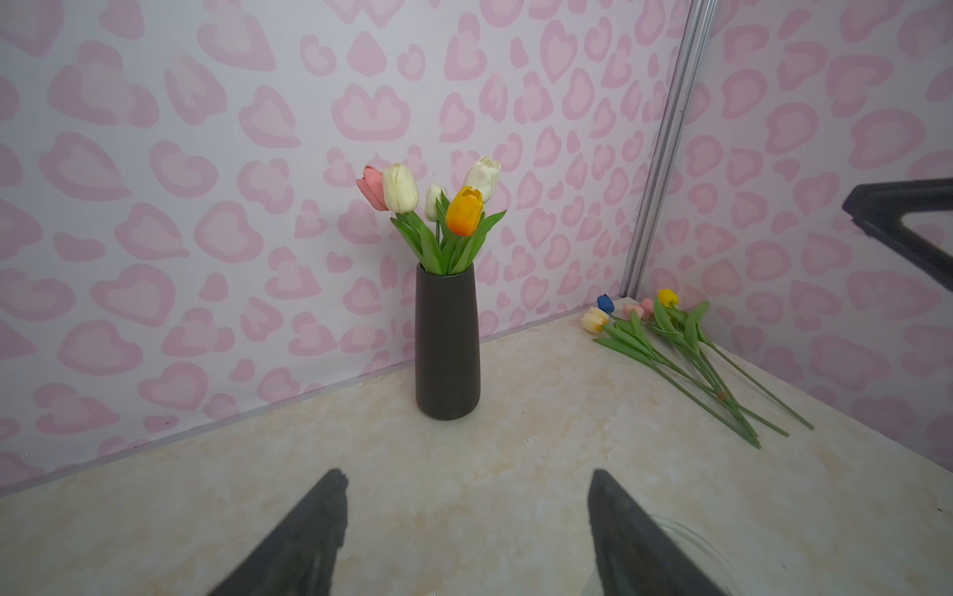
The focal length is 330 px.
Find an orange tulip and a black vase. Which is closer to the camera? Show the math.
Orange tulip: at (464, 212), depth ≈ 30.2 cm
Black vase: at (448, 326), depth ≈ 41.3 cm
Depths: 30.2 < 41.3
Answer: orange tulip
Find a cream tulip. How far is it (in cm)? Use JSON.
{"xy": [402, 197], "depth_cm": 32.7}
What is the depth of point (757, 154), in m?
0.58
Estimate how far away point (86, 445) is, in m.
0.43
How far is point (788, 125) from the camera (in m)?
0.54
